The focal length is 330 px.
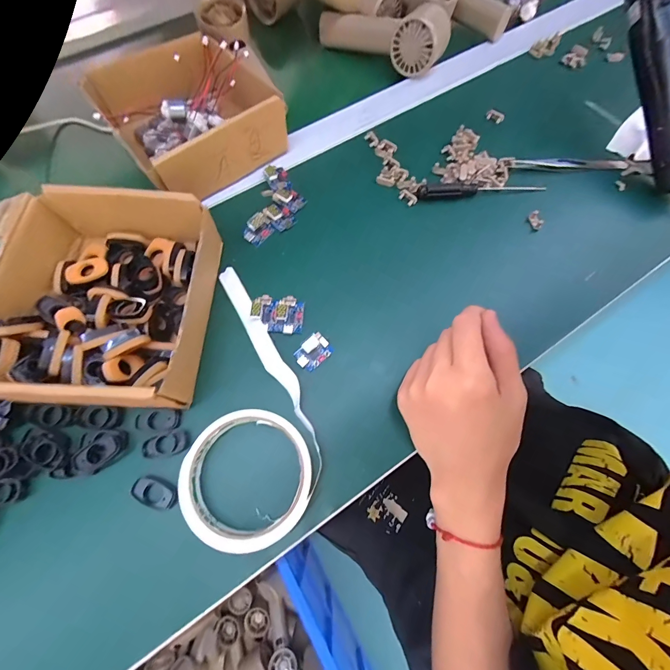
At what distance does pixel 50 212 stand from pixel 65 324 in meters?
0.109

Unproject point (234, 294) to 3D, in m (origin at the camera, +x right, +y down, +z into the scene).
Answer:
(-0.092, -0.037, 0.296)

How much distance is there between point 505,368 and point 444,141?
1.035 ft

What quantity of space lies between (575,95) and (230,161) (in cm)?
41.3

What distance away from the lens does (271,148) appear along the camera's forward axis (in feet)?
1.099

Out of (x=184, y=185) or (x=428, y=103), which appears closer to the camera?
(x=184, y=185)

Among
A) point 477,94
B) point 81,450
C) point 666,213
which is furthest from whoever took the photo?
point 477,94

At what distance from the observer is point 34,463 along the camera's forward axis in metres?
0.232

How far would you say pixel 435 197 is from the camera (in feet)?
1.086

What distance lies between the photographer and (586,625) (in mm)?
186

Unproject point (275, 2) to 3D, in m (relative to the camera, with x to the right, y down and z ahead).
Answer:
(-0.077, -0.434, 0.425)

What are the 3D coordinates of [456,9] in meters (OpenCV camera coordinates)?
(0.156, -0.420, 0.420)

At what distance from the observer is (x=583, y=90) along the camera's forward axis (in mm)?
391

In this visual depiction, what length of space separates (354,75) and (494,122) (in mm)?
208

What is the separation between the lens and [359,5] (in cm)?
39.3

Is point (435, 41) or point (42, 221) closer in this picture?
point (42, 221)

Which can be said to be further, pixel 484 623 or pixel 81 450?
pixel 81 450

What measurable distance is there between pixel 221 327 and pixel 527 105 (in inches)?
17.07

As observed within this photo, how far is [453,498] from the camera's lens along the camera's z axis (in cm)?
23.2

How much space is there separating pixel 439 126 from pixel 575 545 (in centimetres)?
45.1

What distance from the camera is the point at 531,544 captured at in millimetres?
293

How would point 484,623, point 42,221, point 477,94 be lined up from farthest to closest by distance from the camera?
1. point 477,94
2. point 42,221
3. point 484,623

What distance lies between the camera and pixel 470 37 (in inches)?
16.68
